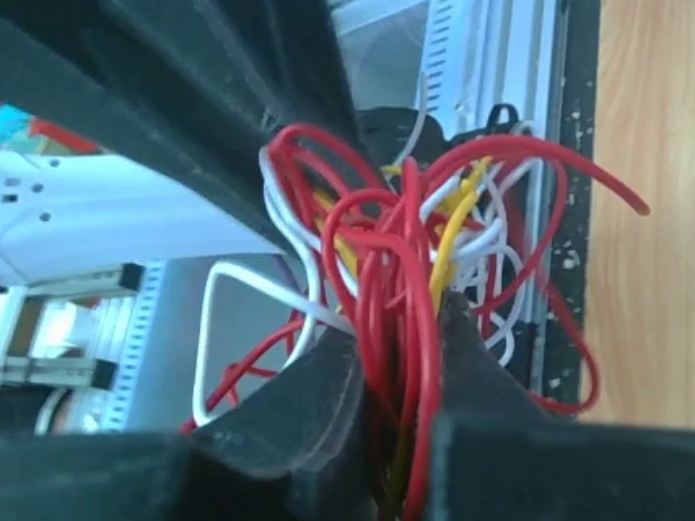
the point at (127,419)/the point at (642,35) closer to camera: The point at (642,35)
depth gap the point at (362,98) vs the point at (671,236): 9.8 inches
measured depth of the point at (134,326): 31.5 inches
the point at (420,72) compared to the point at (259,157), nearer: The point at (259,157)
